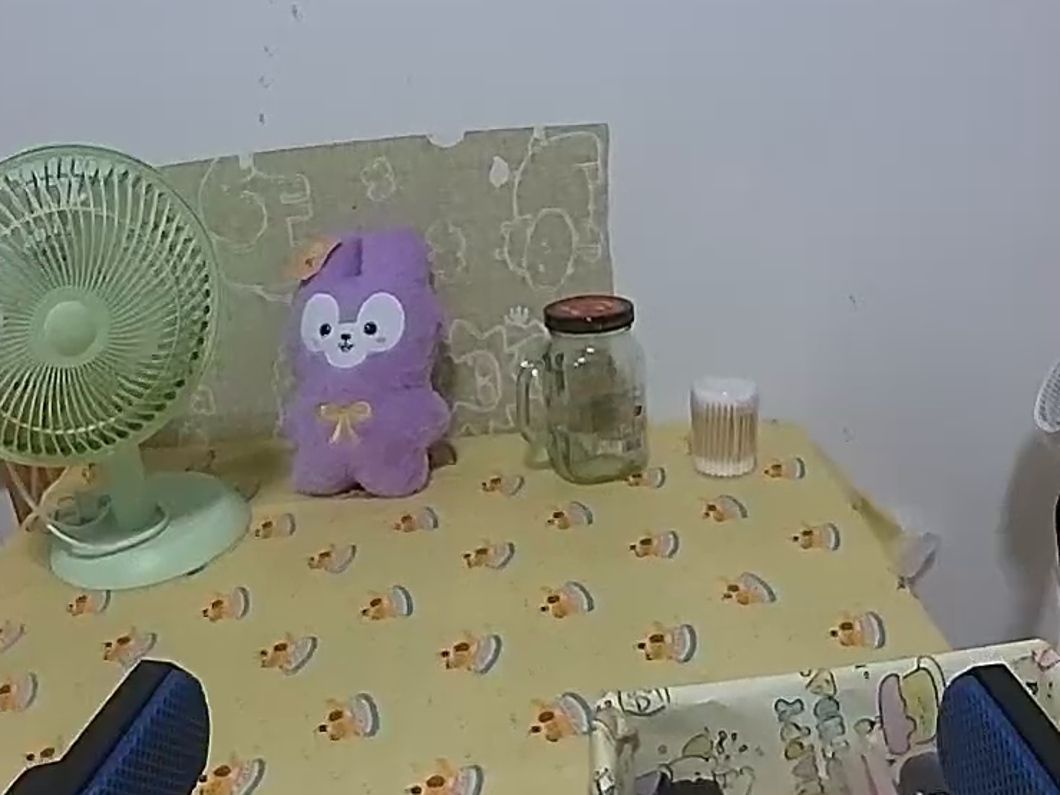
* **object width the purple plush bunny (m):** 0.120
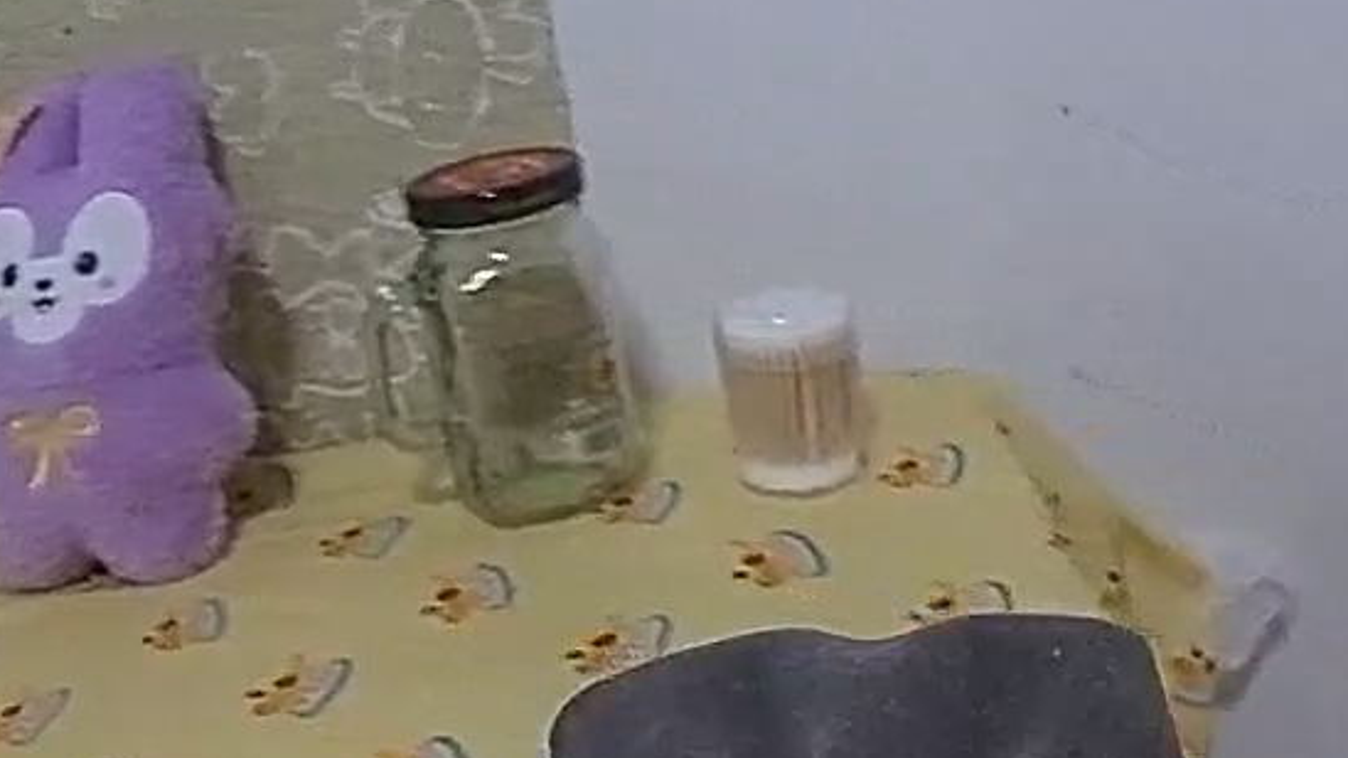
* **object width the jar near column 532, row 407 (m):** 0.078
